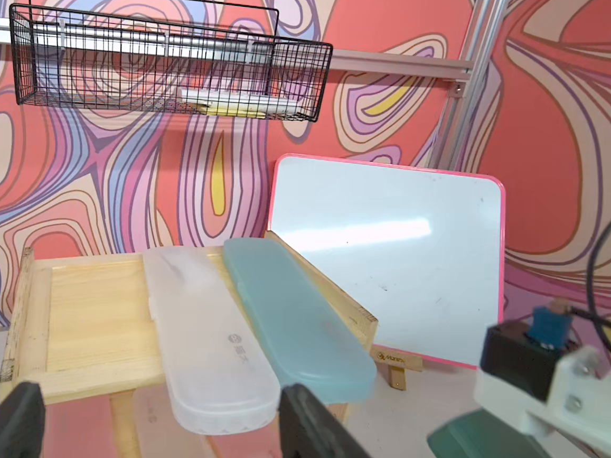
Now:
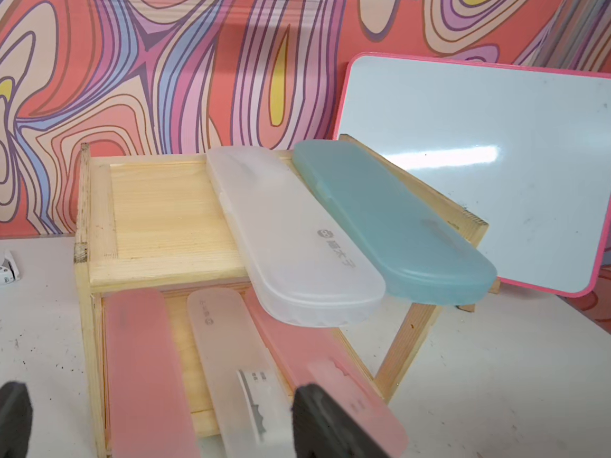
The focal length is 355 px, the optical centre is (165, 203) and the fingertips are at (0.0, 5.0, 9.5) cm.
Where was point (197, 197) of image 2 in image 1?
[131, 300]
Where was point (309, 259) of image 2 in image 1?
[217, 367]
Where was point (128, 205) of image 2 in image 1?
[64, 311]
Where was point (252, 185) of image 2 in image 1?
[179, 288]
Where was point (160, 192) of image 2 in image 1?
[96, 295]
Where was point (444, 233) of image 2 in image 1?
[338, 333]
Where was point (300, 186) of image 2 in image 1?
[222, 288]
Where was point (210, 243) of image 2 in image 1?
[137, 349]
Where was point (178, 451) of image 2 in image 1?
out of view
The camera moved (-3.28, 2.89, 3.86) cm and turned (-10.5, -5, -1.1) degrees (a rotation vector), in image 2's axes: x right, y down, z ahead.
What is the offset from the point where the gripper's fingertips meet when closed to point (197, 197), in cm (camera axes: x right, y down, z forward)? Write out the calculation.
Match in image 1: (131, 300)
Lens distortion: small
With the camera's turn undone = (131, 300) rotated by (10.5, 5, 1.1) degrees = (162, 232)
Parallax in x = 162 - 197 = -35 px
Pixels from centre = 162 - 165 = -3 px
Depth = (focal length × move right - pixels from centre × move ahead) / parallax = (355 × (-3.28) - (-3) × 3.86) / (-35) = (-1164.4 - (-11.58)) / (-35) = -1152.82 / (-35) = 32.9 cm
Right of the camera = (x - centre x) × depth / focal length = (197 - 165) × 32.9 / 355 = 3.0 cm
Down from the camera = (y - centre y) × depth / focal length = (197 - 203) × 32.9 / 355 = -0.6 cm
From the fingertips = (right, down, depth) - fingertips = (3.0, -0.6, 32.9) - (0.0, 5.0, 9.5) = (3.0, -5.6, 23.4) cm
Between the fingers? no
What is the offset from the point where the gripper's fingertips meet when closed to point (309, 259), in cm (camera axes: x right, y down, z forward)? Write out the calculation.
Match in image 1: (217, 367)
Lens distortion: small
With the camera's turn undone = (217, 367) rotated by (10.5, 5, 1.1) degrees = (242, 297)
Parallax in x = 242 - 309 = -67 px
Pixels from centre = 242 - 165 = 77 px
Depth = (focal length × move right - pixels from centre × move ahead) / parallax = (355 × (-3.28) - 77 × 3.86) / (-67) = (-1164.4 - 297.22) / (-67) = -1461.62 / (-67) = 21.8 cm
Right of the camera ≈ 8.8 cm
Down from the camera ≈ 3.2 cm
From the fingertips = (right, down, depth) - fingertips = (8.8, 3.2, 21.8) - (0.0, 5.0, 9.5) = (8.8, -1.8, 12.3) cm
Between the fingers? no
